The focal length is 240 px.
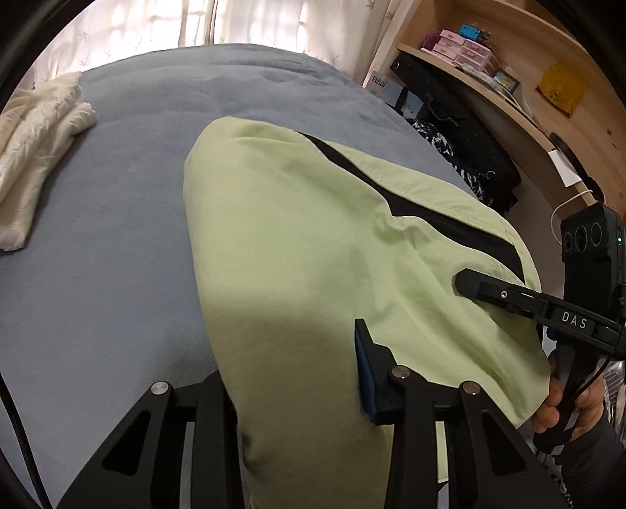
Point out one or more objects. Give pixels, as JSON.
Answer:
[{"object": "grey-blue bedspread", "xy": [98, 243]}]

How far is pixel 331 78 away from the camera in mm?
592

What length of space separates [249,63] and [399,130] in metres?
0.48

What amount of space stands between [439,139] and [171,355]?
39.07 inches

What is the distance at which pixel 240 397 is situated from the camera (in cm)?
6.8

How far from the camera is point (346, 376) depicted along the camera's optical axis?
3.24 inches

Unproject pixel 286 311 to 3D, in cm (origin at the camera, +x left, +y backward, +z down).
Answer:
(0.9, -9.0, 1.7)

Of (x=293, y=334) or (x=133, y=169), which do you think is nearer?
(x=293, y=334)

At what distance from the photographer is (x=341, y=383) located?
80mm

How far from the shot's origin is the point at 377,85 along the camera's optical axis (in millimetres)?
923

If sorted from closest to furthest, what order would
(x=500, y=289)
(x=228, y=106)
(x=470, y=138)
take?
(x=500, y=289), (x=228, y=106), (x=470, y=138)

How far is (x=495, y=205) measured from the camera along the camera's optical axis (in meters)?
0.75

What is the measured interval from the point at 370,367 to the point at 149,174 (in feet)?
0.97

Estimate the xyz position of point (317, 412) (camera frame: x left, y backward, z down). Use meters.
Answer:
(-0.002, -0.070, 0.049)

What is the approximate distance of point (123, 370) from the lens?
12.5cm

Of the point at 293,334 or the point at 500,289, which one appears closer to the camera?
the point at 293,334

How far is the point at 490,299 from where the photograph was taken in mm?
142

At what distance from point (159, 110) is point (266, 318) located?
0.43m
